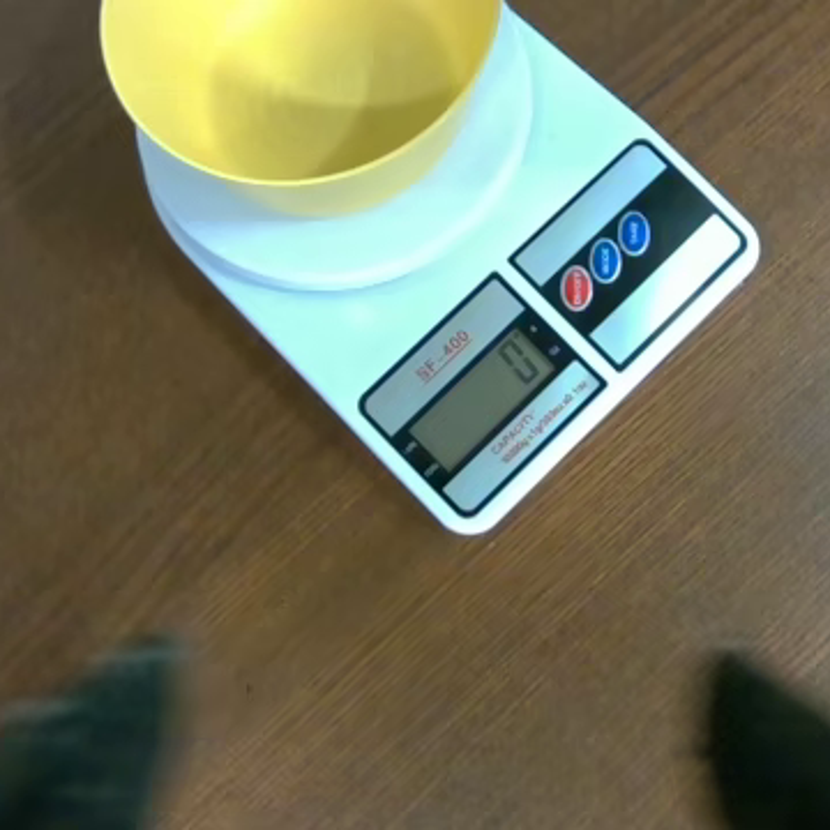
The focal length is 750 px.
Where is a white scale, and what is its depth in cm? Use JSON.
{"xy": [476, 310], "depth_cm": 26.2}
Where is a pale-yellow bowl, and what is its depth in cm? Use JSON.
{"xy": [300, 93], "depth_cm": 26.1}
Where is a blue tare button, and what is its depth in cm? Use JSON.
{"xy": [635, 229], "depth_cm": 26.5}
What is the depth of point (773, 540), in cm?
26.0
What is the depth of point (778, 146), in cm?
28.8
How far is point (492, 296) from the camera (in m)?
0.262
